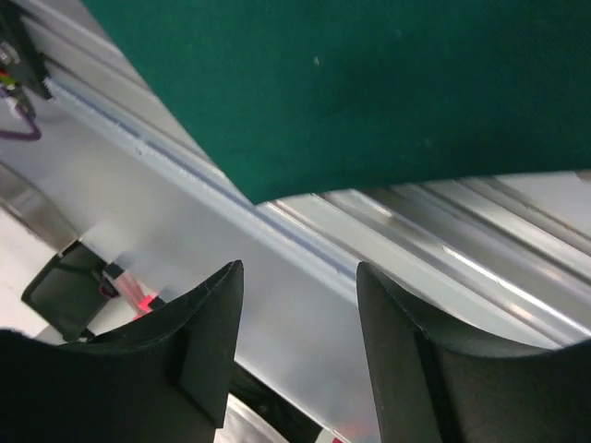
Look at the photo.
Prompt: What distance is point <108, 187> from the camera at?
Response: 35.8 centimeters

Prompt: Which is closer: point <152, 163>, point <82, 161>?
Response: Point <152, 163>

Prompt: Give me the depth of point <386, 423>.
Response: 10.1 centimeters

